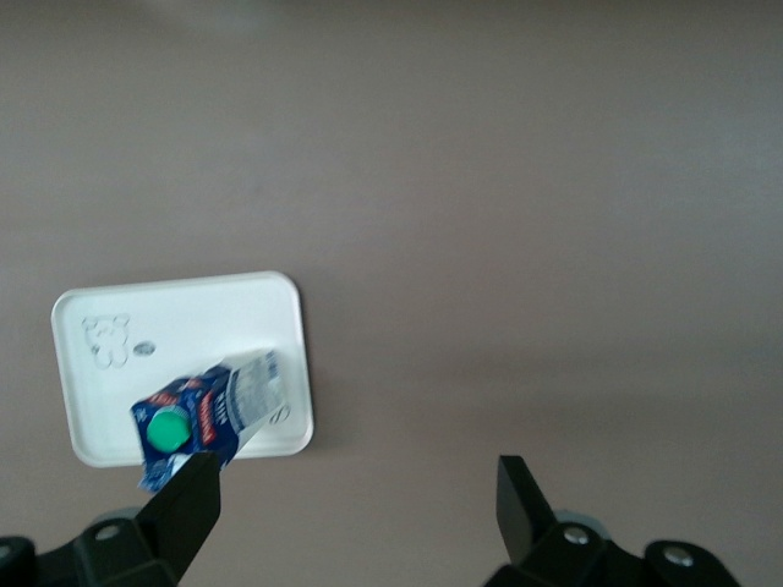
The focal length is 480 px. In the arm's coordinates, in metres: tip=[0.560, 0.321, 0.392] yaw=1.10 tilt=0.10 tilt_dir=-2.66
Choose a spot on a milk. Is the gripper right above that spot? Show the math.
Milk: at (209, 417)
Where the gripper would land: (409, 325)
Offset right in the image ≈ -0.167 m
Offset up in the image ≈ -0.058 m
Image right, in the arm's axes = (cos(yaw), sin(yaw)) = (cos(1.10), sin(1.10)) = (0.454, 0.891)
Image up, in the arm's axes = (-sin(yaw), cos(yaw)) = (-0.891, 0.454)
Move = offset right · image right + offset up · image up = -0.167 · (0.454, 0.891) + (-0.058) · (-0.891, 0.454) = (-0.024, -0.175) m
Target = tip + move = (0.560, 0.321) + (-0.024, -0.175) = (0.536, 0.146) m
Length of the move = √((-0.024)² + (-0.175)²) = 0.177 m
Lined up (within 0.02 m)? 0.177 ≥ 0.02, so no
